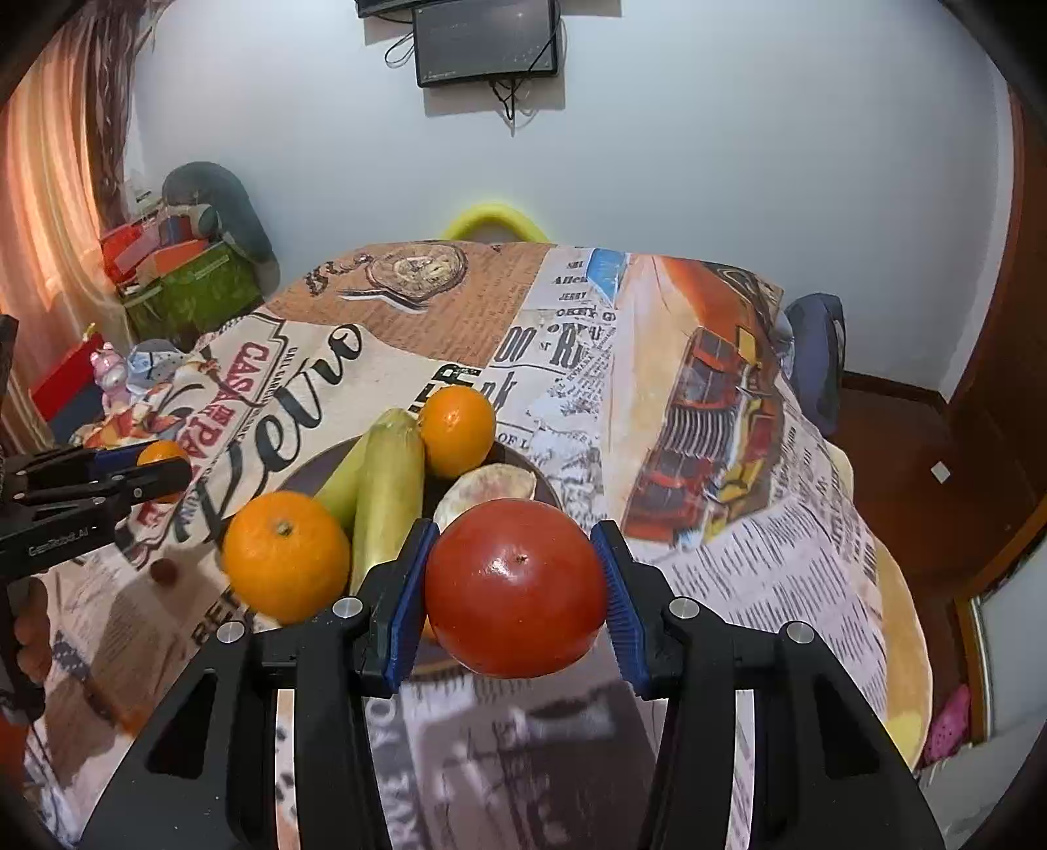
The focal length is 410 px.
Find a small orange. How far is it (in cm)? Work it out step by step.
Pixel: (456, 417)
Edges: (447, 387), (470, 470)
Span in pixels = √((470 − 447)² + (470 − 387)²) = 86 px
Real span ≈ 5.7 cm
Distance from the camera = focal length × real span ÷ span in pixels = 410 × 5.7 ÷ 86 = 27.2 cm
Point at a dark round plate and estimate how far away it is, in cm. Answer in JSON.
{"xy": [307, 479], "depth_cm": 25.9}
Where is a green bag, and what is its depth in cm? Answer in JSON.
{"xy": [194, 299], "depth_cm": 104.3}
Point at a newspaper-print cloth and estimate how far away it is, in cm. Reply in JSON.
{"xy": [634, 379], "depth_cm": 33.4}
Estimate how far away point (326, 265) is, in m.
0.479
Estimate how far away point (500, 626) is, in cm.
8.3
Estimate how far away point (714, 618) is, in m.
0.070
